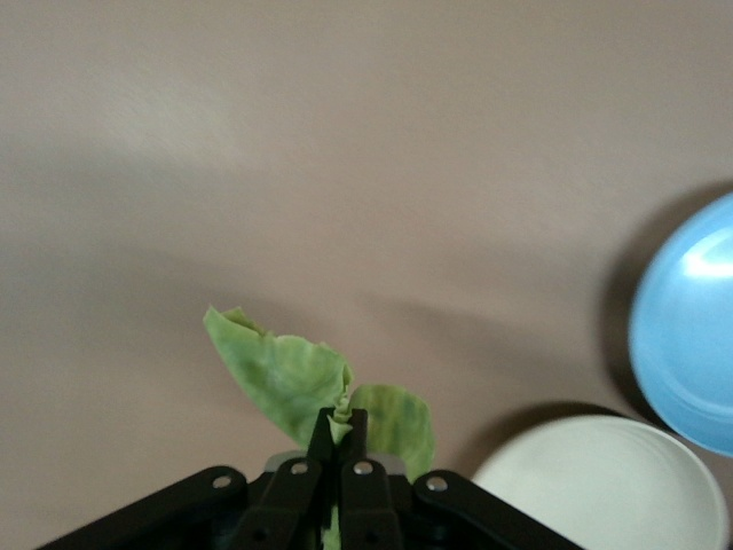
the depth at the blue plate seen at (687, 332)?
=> 12.5 in, roughly.
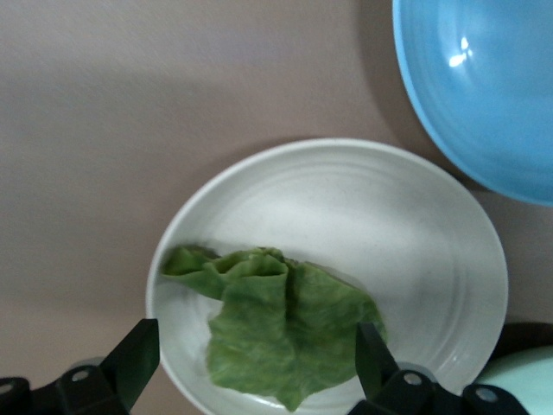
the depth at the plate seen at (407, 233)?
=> 7.5 in, roughly.
